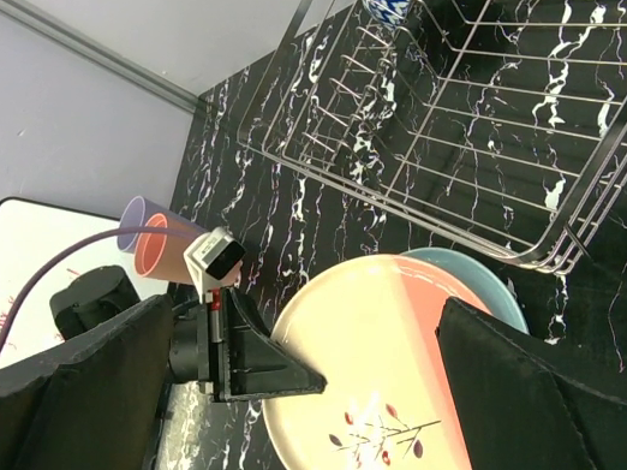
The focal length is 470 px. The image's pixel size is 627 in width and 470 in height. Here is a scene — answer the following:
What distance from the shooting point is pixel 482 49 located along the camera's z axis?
481 millimetres

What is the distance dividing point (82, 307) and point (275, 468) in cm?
27.8

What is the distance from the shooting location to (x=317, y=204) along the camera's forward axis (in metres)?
0.59

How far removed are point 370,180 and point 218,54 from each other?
0.46 metres

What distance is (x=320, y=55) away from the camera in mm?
700

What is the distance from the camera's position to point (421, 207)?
476 millimetres

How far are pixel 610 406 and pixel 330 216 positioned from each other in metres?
0.51

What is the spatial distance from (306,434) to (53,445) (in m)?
0.35

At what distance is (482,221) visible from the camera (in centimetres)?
42.1

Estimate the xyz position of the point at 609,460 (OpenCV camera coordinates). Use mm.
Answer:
(41, 31, 65)

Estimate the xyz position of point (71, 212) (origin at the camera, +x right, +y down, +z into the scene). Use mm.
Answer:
(-398, -38, 763)

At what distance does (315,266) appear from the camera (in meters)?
0.56

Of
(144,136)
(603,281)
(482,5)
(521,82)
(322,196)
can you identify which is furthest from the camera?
(144,136)

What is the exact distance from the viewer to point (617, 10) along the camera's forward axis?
0.39m

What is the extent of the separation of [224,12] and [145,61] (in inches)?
9.38

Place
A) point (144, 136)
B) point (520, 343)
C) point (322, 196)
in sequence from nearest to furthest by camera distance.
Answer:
point (520, 343) < point (322, 196) < point (144, 136)

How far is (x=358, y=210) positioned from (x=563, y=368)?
1.489 ft

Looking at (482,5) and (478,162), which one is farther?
(482,5)

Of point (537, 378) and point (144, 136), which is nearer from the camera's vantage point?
point (537, 378)

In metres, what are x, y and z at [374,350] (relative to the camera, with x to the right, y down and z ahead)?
(0.051, 0.098, 0.398)

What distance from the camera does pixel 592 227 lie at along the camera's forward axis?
35.2cm

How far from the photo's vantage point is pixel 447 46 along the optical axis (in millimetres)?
517

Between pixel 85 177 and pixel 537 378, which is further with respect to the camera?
pixel 85 177
